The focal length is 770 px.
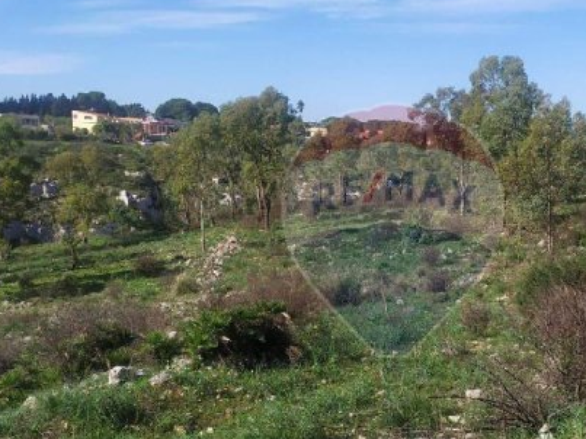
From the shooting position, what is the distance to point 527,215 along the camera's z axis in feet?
61.8

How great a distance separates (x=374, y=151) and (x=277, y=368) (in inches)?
153

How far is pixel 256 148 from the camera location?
1237 inches

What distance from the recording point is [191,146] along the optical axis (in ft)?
108

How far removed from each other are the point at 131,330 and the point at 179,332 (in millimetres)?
1415

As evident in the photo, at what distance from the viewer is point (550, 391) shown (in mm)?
7145

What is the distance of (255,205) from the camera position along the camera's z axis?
33635 millimetres

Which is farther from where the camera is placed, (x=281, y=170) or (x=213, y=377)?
(x=281, y=170)

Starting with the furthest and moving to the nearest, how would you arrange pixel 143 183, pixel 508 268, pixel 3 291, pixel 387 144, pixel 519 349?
1. pixel 143 183
2. pixel 3 291
3. pixel 508 268
4. pixel 519 349
5. pixel 387 144

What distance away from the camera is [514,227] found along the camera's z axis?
18.9 metres

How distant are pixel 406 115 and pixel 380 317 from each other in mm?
2639

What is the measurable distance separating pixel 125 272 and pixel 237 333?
15758 millimetres

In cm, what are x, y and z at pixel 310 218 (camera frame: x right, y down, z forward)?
(22, 0, 914)

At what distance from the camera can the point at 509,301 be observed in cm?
1352

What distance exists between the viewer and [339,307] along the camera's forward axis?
1001 cm

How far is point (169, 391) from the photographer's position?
9773 millimetres

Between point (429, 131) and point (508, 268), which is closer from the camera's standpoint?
point (429, 131)

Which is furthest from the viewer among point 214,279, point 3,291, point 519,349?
point 3,291

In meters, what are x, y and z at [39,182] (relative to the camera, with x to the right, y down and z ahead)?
(-14.46, -2.01, 46.99)

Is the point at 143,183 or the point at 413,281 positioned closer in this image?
the point at 413,281

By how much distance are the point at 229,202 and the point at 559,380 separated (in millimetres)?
31559

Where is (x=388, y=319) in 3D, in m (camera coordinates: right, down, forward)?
(1.20, 1.25, 9.51)

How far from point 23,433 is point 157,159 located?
3245cm
